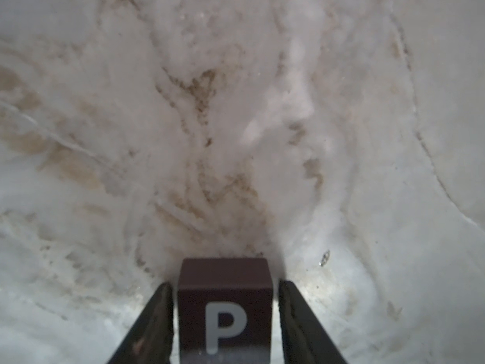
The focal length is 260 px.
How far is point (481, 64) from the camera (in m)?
0.082
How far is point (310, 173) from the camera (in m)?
0.087
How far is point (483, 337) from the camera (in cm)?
10.2
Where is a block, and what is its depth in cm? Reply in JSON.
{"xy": [224, 289], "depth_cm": 7.8}
